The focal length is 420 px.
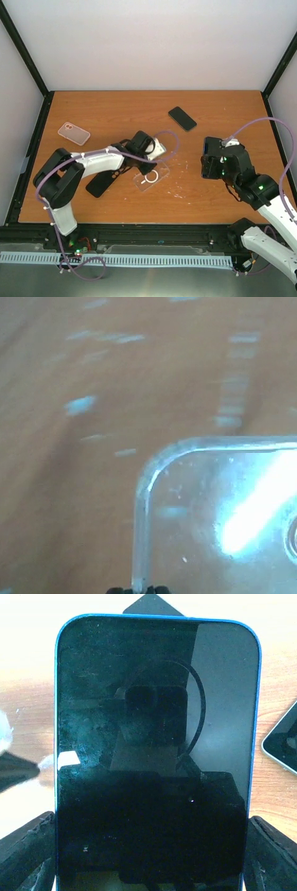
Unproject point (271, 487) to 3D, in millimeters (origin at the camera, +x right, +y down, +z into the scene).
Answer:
(39, 13, 132)

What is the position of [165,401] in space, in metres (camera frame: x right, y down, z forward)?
(0.006, -0.014, 0.138)

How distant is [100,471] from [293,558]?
2.62 inches

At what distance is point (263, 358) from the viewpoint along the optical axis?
0.14m

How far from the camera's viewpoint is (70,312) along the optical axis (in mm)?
142

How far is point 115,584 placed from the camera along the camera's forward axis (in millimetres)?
129

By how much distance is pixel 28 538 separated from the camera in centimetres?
13.0

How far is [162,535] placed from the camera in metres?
0.13

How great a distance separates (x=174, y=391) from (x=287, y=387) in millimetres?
37

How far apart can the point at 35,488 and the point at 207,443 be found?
0.189ft

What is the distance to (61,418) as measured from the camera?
13.7 cm

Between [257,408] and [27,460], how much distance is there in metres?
0.08

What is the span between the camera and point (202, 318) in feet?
0.47

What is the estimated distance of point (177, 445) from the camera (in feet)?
0.45

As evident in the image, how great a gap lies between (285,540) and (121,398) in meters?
0.07

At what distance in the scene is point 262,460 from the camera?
0.436ft

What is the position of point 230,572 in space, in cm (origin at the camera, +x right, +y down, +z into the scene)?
(2.6, 4.0, 13.0)
